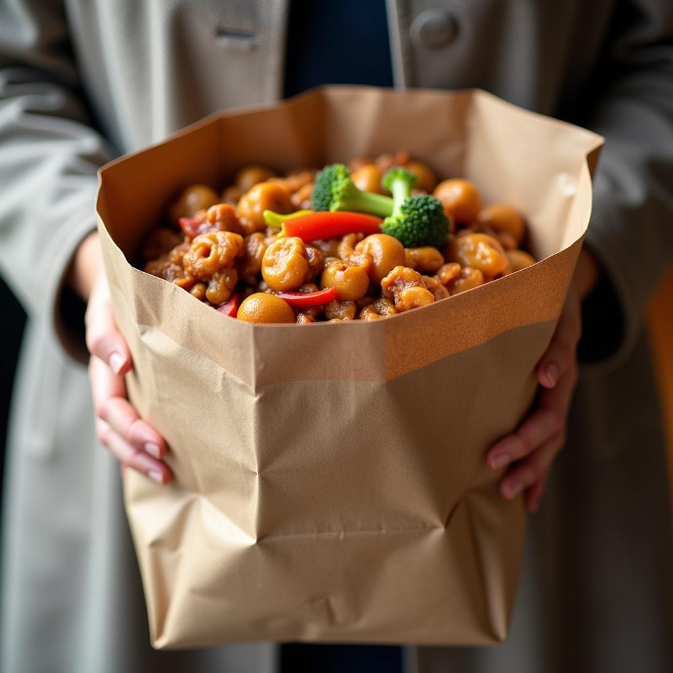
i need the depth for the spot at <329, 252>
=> 568mm
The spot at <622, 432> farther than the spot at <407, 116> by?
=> 111mm
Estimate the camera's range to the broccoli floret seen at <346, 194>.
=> 584mm
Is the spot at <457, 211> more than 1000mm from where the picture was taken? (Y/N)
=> N
